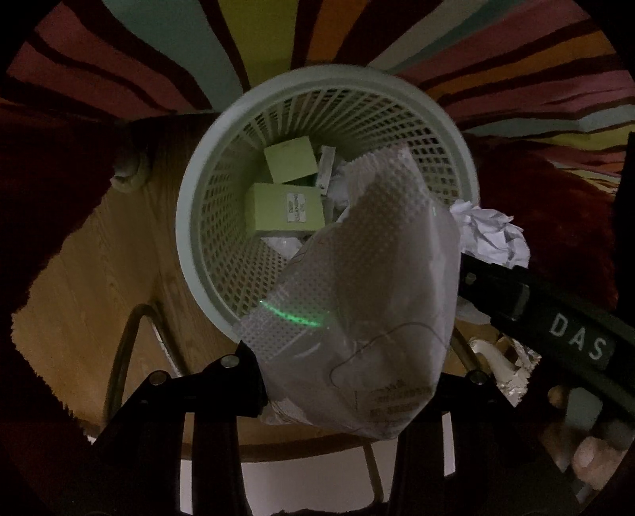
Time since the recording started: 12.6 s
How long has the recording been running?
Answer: 12.6 s
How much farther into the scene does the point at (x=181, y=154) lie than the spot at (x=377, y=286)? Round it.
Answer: 10 inches.
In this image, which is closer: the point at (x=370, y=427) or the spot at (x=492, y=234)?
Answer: The point at (x=370, y=427).
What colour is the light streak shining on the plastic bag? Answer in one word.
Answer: Green
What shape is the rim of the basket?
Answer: Round, like a circle
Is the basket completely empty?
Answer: No, it has things inside
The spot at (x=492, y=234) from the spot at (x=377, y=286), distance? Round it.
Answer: 3 inches.
